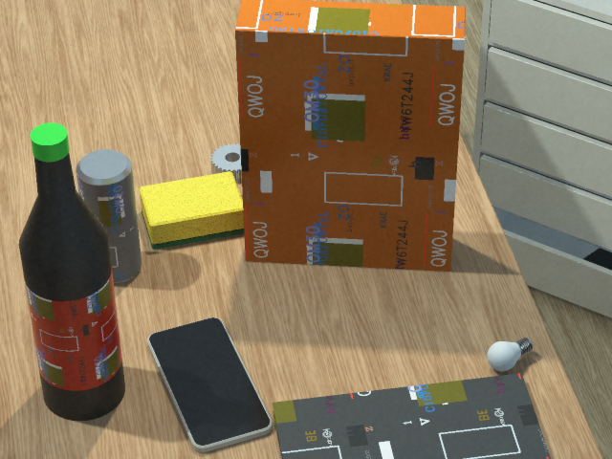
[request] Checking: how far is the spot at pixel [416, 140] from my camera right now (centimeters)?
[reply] 159 cm
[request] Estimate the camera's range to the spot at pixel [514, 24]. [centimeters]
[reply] 278 cm
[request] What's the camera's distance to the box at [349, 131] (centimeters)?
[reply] 159 cm
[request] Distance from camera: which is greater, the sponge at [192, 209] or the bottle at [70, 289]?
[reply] the sponge
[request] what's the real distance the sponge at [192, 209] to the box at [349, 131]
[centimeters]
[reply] 21 cm
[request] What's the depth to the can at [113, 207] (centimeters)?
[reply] 162 cm
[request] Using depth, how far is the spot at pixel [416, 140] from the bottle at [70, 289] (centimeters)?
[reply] 36 cm
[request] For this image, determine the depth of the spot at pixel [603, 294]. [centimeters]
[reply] 296 cm
